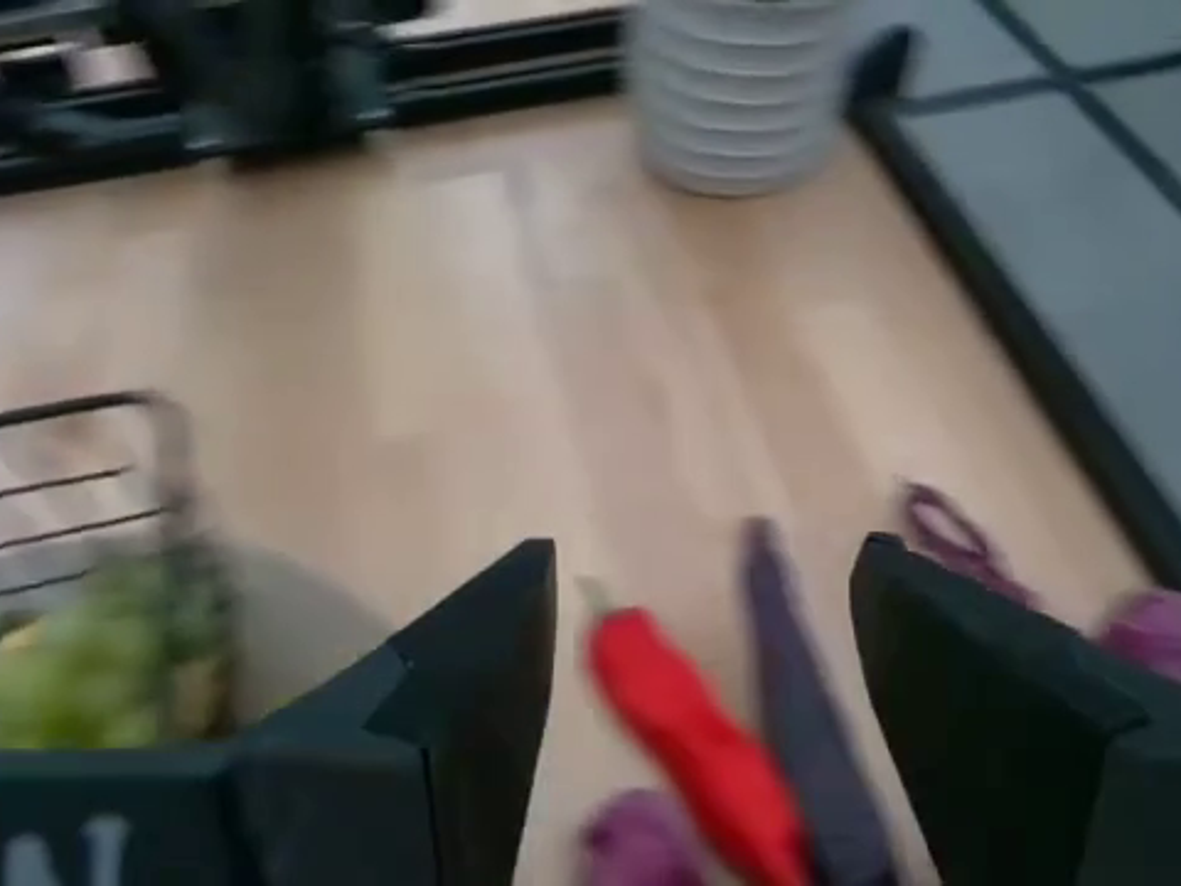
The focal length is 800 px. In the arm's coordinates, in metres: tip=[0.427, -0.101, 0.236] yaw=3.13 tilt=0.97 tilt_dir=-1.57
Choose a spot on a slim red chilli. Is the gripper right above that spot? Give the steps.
Slim red chilli: pixel (685, 722)
Going straight down, the gripper lands at: (668, 829)
Offset right in the image ≈ 0.008 m
Offset up in the image ≈ 0.040 m
Image right, in the arm's axes = (cos(yaw), sin(yaw)) = (cos(3.13), sin(3.13)) = (-1.000, 0.012)
Image up, in the arm's axes = (-sin(yaw), cos(yaw)) = (-0.012, -1.000)
Move = offset right × image right + offset up × image up = 0.008 × (-1.000, 0.012) + 0.040 × (-0.012, -1.000) = (-0.008, -0.040) m
Target = tip + move = (0.427, -0.101) + (-0.008, -0.040) = (0.419, -0.141) m
Length of the move = √((-0.008)² + (-0.040)²) = 0.041 m
Lined up (within 0.02 m)? 0.041 ≥ 0.02, so no
